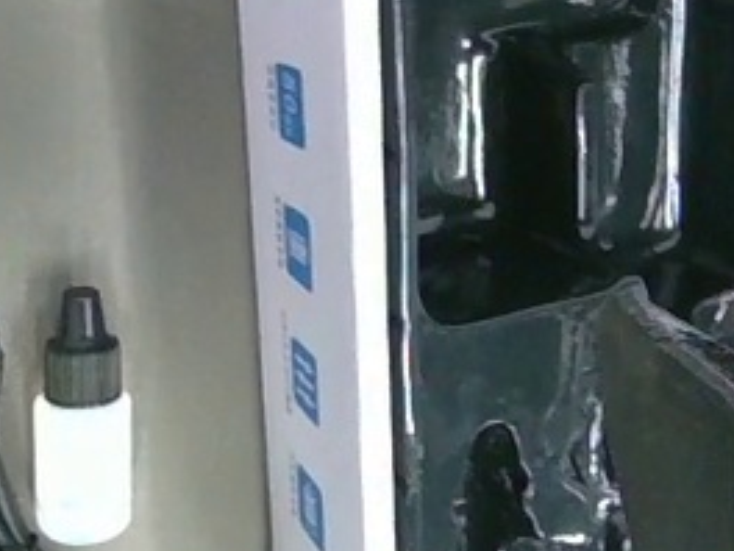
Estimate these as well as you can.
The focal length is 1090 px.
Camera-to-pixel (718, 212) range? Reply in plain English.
From where the picture was taken, pixel (718, 212) is about 26.8 centimeters away.
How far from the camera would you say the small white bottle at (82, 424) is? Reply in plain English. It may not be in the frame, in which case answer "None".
The image puts the small white bottle at (82, 424) at a depth of 22.5 centimeters.
